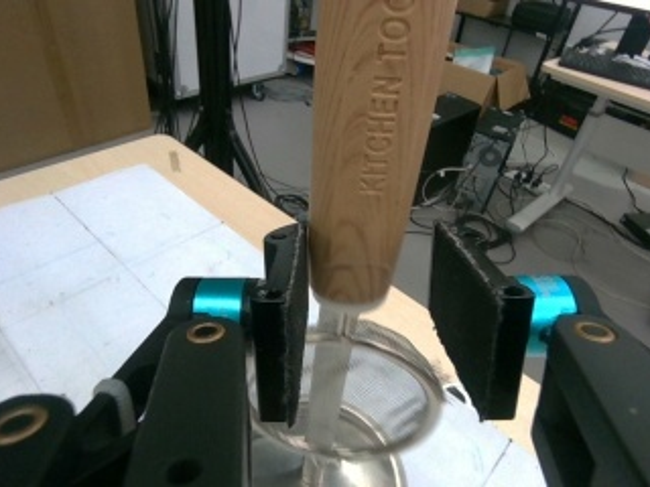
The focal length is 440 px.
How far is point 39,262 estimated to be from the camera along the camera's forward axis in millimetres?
483

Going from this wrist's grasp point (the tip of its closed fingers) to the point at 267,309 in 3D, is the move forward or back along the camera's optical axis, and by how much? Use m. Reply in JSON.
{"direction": "back", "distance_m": 0.039}

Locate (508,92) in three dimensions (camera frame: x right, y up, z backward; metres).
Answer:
(1.006, 0.829, -2.407)

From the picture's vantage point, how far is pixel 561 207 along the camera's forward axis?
1.903m

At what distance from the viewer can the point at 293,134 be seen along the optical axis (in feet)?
7.210

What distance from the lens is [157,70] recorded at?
2.089 metres

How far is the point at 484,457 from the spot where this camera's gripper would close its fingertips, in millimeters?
328

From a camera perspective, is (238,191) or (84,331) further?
(238,191)

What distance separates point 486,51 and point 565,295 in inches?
110.51

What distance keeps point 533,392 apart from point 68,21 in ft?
6.252

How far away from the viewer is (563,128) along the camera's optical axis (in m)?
2.534

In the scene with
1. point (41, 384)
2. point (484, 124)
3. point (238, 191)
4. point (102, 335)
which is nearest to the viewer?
point (41, 384)

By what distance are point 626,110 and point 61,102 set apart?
2110 millimetres

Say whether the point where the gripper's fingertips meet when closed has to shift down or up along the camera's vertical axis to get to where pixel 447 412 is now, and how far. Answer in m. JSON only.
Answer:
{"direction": "down", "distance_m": 0.144}

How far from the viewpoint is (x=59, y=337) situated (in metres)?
0.413

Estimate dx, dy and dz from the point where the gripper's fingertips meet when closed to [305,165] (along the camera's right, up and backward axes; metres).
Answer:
(-0.095, 0.358, -1.876)

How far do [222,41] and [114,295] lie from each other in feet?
3.606

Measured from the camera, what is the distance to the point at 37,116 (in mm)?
1678

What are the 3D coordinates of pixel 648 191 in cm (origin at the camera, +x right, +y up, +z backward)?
(152.7, 24.4, -206.7)

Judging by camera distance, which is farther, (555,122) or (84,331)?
(555,122)

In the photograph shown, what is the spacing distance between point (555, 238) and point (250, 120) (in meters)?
1.532

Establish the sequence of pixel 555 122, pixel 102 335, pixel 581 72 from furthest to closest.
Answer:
pixel 555 122, pixel 581 72, pixel 102 335

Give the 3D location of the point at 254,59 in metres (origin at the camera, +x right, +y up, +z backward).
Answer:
(-0.380, 0.998, -2.388)

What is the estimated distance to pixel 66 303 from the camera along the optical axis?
0.444m

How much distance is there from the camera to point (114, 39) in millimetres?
1755

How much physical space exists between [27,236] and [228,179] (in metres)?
0.275

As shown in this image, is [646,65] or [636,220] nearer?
[646,65]
